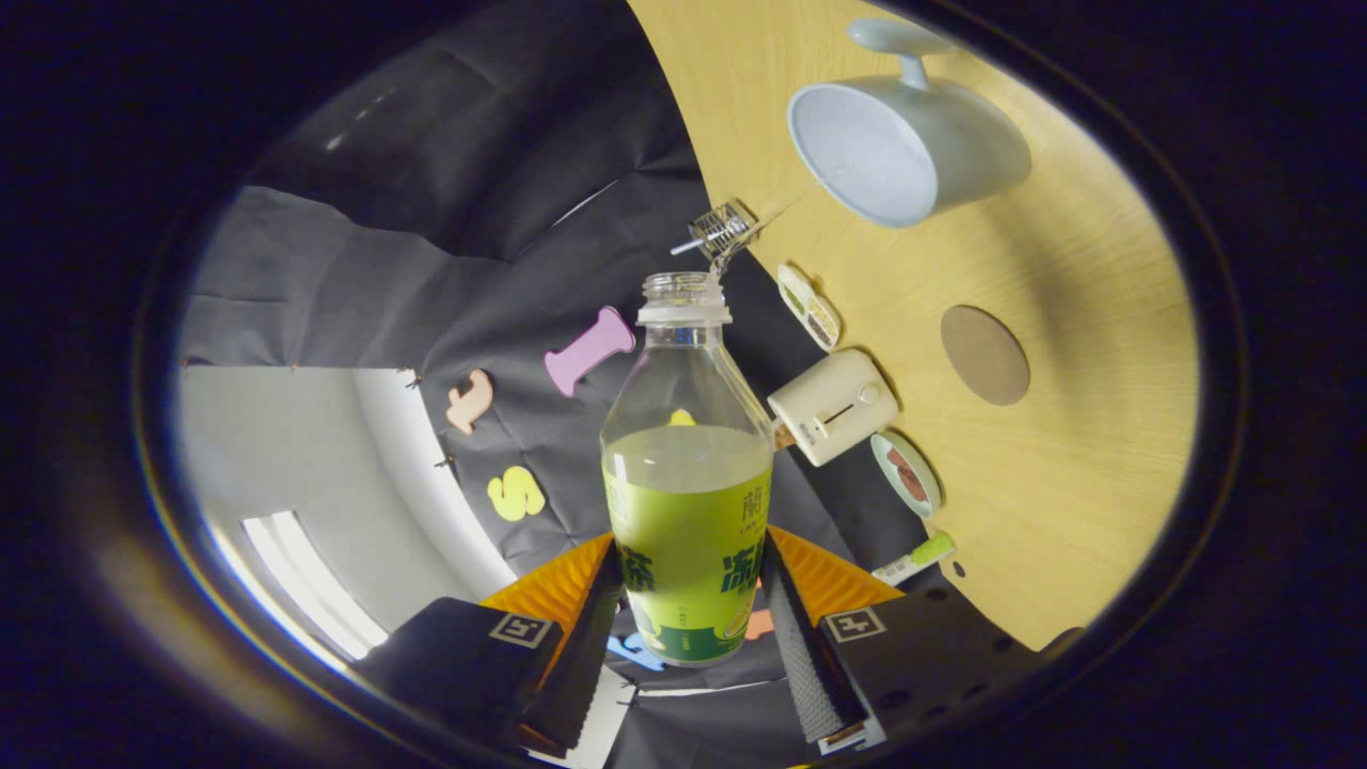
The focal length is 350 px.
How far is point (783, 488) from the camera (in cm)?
77.3
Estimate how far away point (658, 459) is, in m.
0.098
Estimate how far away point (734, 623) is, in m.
0.113
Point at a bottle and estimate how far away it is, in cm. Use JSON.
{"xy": [686, 439], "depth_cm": 9.9}
